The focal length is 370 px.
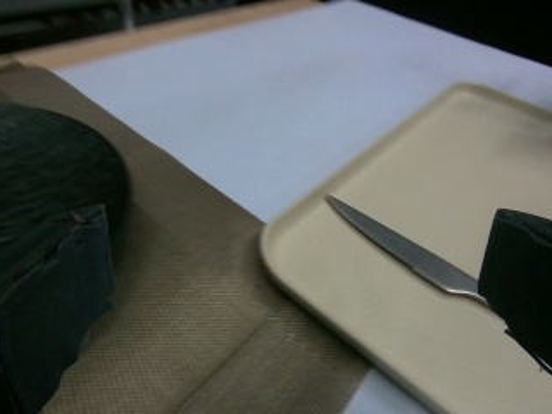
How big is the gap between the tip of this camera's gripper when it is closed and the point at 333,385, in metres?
0.10

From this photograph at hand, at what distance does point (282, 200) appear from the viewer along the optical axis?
0.847 feet

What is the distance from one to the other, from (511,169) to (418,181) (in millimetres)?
101

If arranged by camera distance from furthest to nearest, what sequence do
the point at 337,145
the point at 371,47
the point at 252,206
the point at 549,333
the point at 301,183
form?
the point at 371,47, the point at 337,145, the point at 301,183, the point at 252,206, the point at 549,333

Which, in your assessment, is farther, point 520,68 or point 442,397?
point 520,68

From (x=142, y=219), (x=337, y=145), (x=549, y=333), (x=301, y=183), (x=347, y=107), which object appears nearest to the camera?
(x=549, y=333)

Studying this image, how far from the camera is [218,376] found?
164 mm

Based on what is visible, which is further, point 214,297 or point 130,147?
point 130,147

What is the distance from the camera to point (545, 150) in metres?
0.37

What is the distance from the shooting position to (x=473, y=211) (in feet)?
0.91

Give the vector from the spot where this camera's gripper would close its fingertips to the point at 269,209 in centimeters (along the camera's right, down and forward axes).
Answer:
(-1.0, -0.5, 13.6)

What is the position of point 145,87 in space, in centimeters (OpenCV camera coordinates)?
(-12.2, -11.3, 34.4)

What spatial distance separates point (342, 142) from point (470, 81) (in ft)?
0.86

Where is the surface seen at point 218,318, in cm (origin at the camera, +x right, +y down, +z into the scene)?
(-2.9, 5.5, 18.4)

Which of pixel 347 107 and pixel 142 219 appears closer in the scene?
pixel 142 219

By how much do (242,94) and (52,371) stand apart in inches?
13.10

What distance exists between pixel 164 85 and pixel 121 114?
0.218 feet

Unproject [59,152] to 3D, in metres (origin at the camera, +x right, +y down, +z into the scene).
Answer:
(-0.141, -0.035, 0.236)

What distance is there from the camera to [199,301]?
189 millimetres

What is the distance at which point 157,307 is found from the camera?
0.18 meters

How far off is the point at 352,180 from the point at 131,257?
0.16m

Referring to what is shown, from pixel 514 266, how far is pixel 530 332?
1.3 centimetres

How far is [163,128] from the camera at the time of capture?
0.30 metres

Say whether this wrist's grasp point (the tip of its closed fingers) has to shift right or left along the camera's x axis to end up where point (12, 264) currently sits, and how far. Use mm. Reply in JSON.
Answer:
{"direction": "left", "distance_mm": 46}

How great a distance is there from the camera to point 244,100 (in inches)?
13.95

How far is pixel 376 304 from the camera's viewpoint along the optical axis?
201 mm

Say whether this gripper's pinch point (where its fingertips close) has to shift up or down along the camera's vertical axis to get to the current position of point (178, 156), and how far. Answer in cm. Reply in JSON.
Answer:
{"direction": "up", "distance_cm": 4.5}
